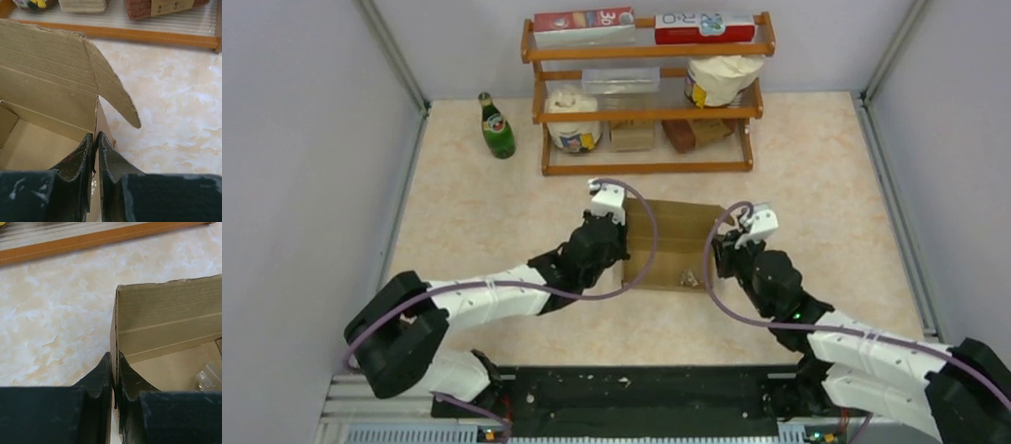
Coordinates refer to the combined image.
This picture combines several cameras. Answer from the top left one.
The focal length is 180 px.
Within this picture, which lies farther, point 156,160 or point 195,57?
point 195,57

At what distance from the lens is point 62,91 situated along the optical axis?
0.518ft

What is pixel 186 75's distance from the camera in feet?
0.99

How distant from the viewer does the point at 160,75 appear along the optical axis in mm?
309

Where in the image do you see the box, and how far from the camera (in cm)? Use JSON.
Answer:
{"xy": [31, 78], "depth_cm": 15.8}

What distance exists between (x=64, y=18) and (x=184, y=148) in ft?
1.21

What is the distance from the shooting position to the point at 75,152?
3.95 inches

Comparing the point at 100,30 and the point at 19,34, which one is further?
the point at 100,30

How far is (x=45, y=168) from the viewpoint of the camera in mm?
261

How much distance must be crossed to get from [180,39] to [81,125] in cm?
22.6

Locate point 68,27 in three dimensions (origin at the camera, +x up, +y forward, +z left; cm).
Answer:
(16.6, 35.8, 8.6)

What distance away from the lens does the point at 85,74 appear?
12.4 centimetres

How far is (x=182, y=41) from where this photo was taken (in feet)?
1.02

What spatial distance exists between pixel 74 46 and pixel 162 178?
0.09m

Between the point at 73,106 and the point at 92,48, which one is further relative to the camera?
the point at 73,106

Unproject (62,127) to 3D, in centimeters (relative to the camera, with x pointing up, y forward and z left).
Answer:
(-2.3, 24.6, 6.7)

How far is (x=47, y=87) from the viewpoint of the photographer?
16.1cm

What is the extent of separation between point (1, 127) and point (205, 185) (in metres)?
0.30
